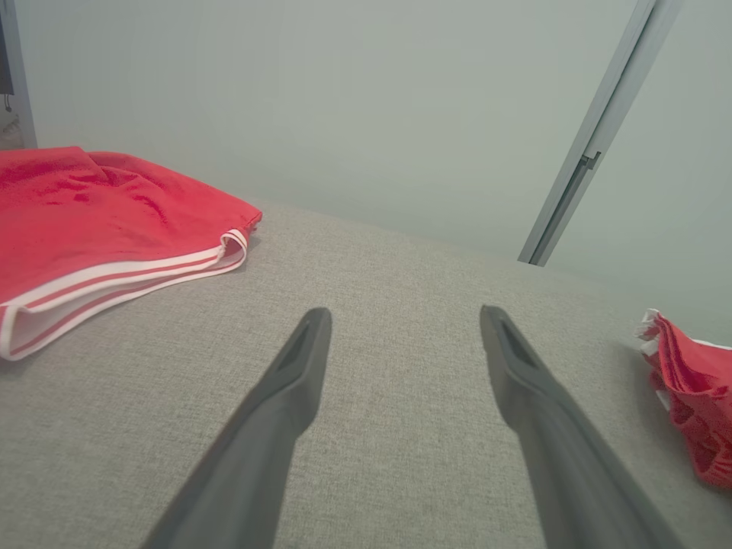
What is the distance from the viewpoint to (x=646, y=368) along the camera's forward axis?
30.4 cm

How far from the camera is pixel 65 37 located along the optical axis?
64.9 centimetres

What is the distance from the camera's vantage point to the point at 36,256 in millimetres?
231

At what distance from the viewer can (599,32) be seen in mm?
575

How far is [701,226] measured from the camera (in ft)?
2.32

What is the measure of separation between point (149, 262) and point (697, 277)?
3.376ft

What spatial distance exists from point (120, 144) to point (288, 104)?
0.32 m

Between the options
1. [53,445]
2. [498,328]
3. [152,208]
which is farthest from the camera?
[152,208]

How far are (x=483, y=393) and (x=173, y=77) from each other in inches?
28.06

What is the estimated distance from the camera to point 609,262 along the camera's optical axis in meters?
0.78

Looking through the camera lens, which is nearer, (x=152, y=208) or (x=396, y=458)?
(x=396, y=458)

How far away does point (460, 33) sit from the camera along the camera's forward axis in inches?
23.59

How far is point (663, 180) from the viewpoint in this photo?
67.8cm

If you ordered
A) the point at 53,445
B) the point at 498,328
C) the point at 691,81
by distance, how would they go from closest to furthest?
1. the point at 498,328
2. the point at 53,445
3. the point at 691,81

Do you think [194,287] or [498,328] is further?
[194,287]

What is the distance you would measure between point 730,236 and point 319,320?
39.62 inches

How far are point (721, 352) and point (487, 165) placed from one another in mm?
512

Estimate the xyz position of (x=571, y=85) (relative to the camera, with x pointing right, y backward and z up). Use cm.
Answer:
(35.3, -61.6, 32.9)

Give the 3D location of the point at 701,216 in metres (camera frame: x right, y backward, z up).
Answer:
(0.700, -0.699, 0.124)

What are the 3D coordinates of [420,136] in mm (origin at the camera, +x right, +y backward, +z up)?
(100, -683, 249)

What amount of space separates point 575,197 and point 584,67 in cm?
23.3

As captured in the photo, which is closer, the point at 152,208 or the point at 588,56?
the point at 152,208

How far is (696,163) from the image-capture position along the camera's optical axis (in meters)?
0.65
